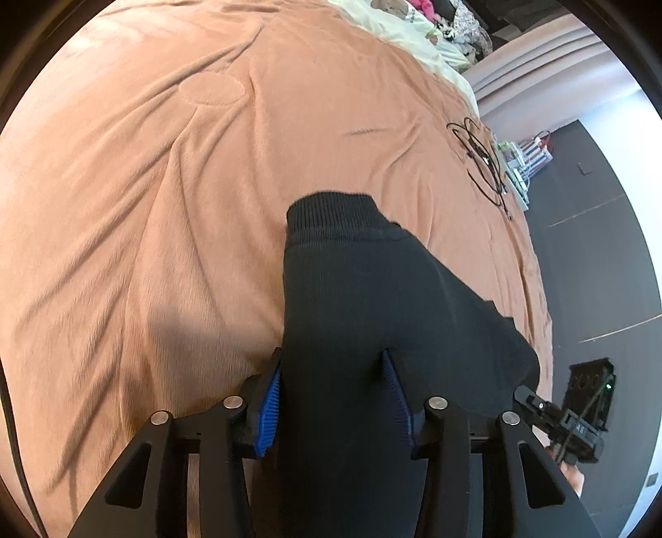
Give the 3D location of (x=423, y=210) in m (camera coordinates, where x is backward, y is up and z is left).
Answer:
(-0.215, 0.069, -0.081)

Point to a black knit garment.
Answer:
(372, 298)

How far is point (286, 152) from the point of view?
5.64 inches

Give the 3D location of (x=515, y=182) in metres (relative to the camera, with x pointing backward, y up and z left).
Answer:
(-1.003, 0.545, -0.951)

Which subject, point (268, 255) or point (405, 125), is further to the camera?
point (405, 125)

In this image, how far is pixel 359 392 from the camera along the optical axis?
0.104 meters

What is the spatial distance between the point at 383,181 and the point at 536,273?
0.538 metres

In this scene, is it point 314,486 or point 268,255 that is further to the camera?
point 268,255

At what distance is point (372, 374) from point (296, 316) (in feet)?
0.142

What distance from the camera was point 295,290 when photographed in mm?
115

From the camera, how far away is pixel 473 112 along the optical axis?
485 mm

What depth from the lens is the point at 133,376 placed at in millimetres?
70

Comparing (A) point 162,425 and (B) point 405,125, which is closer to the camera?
(A) point 162,425

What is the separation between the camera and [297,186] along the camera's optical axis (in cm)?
14.1

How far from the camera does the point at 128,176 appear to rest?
84 mm

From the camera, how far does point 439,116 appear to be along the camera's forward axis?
34.2 centimetres

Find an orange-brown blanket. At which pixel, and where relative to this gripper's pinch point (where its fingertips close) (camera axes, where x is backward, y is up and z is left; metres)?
(165,186), offset (0.036, 0.082, 0.080)

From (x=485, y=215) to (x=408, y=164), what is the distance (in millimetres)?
190

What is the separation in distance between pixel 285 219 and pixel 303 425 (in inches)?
3.99
